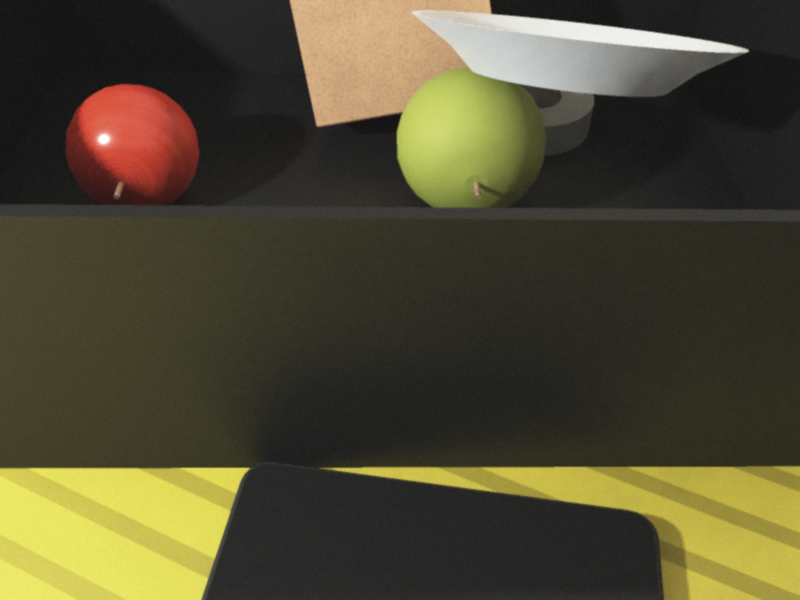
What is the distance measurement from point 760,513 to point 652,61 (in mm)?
172

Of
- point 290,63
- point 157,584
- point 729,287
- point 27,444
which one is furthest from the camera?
point 290,63

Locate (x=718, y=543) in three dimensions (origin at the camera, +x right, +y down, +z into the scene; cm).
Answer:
(11.4, 8.7, 30.9)

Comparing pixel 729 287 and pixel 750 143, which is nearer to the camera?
pixel 729 287

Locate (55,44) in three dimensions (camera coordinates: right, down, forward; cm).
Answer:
(-20.8, -15.4, 52.3)

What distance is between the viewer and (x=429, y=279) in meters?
0.263

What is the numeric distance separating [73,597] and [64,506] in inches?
1.47

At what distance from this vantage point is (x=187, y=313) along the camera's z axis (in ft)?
0.889

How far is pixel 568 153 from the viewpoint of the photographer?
0.482 metres

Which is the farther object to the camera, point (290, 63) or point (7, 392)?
point (290, 63)

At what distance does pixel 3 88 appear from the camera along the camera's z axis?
0.454 metres

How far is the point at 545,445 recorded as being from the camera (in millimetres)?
322

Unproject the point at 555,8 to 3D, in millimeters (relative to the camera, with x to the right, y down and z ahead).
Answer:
(92, -173, 513)

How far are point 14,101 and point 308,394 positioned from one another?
282mm

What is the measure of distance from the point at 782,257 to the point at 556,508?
0.116 m

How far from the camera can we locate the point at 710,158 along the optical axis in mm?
482

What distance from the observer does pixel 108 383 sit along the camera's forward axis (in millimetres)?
293

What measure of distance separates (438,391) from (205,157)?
0.235 meters

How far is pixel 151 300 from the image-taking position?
0.267 m

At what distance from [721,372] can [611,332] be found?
4.6 centimetres

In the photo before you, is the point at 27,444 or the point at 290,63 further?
the point at 290,63

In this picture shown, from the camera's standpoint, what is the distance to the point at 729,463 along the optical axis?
1.089 ft

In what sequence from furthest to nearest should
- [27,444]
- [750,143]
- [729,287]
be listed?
[750,143] > [27,444] > [729,287]
